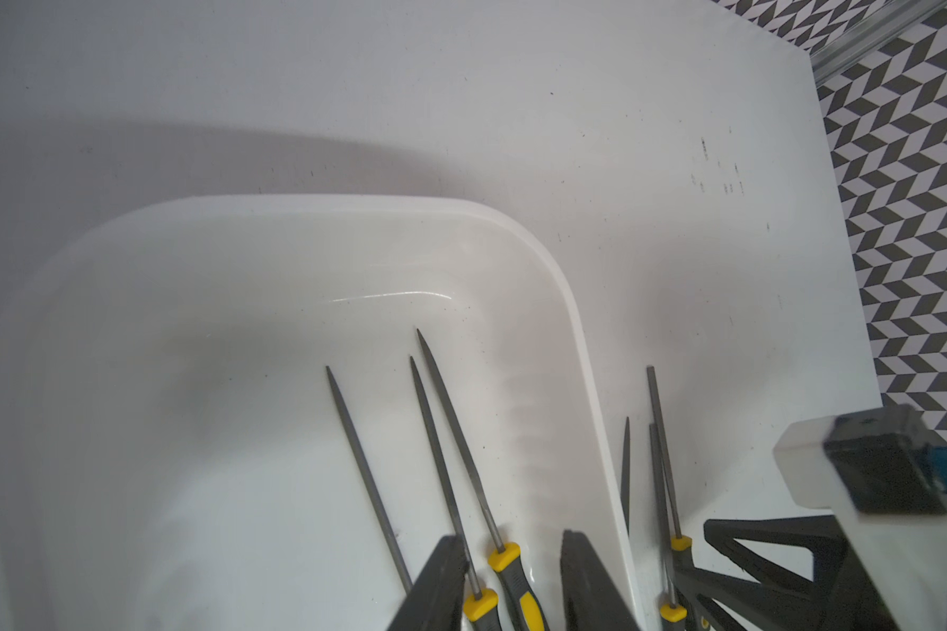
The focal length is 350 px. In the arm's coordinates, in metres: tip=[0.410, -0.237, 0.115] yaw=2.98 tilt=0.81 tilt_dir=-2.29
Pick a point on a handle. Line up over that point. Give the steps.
Handle: pixel (506, 561)
Spot straight below the gripper: (486, 533)
Offset right in the picture ≈ 0.061 m
Offset up in the picture ≈ -0.044 m
Picture right, in the arm's axes = (cos(yaw), sin(yaw)) = (cos(2.98), sin(2.98)) = (-0.987, 0.161)
Picture up, in the arm's axes = (-sin(yaw), cos(yaw)) = (-0.161, -0.987)
Move = offset right × picture right + offset up × picture up = 0.061 × (-0.987, 0.161) + (-0.044) × (-0.161, -0.987) = (-0.053, 0.053) m
Target = tip + move = (0.410, -0.237) + (-0.053, 0.053) = (0.357, -0.184) m
Distance to move = √((-0.053)² + 0.053²) = 0.075 m
Already lined up (within 0.02 m)? 0.075 ≥ 0.02, so no
